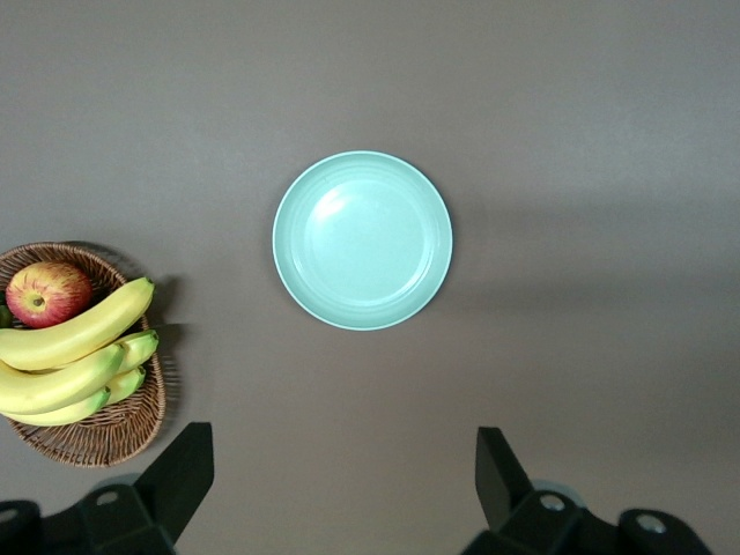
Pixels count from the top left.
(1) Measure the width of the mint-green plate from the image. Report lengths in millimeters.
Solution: 198
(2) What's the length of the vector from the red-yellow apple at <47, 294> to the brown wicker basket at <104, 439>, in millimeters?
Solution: 209
